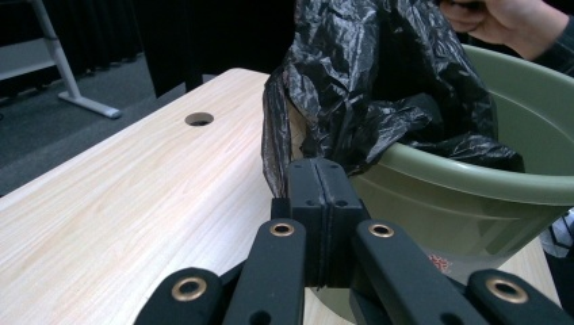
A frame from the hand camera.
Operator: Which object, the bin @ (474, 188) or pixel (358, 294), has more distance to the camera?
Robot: The bin @ (474, 188)
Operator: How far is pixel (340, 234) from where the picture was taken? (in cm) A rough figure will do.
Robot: 8 cm
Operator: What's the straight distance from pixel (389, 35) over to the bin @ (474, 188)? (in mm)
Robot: 109 mm
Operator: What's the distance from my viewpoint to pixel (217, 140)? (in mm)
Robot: 472 mm
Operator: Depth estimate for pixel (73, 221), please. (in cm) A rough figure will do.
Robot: 33 cm
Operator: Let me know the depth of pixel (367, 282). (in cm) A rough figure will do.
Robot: 7 cm
